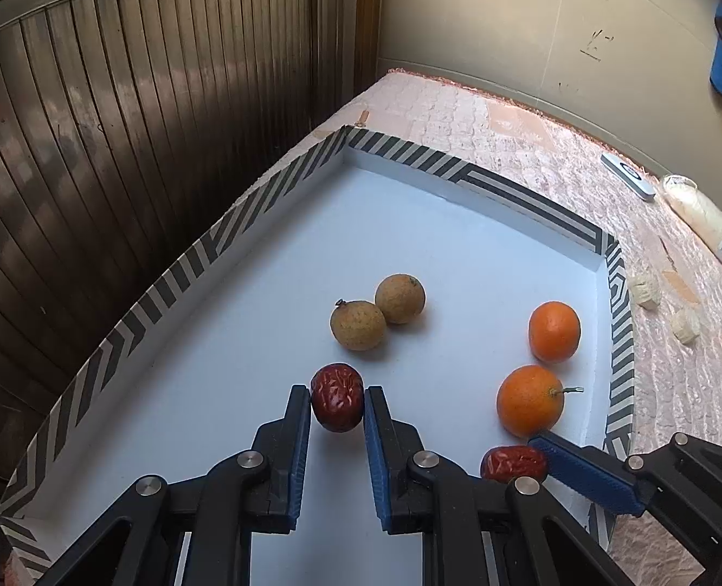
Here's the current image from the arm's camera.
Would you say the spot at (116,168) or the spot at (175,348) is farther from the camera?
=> spot at (116,168)
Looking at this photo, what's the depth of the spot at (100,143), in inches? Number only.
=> 7.2
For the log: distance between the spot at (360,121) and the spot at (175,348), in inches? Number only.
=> 11.7
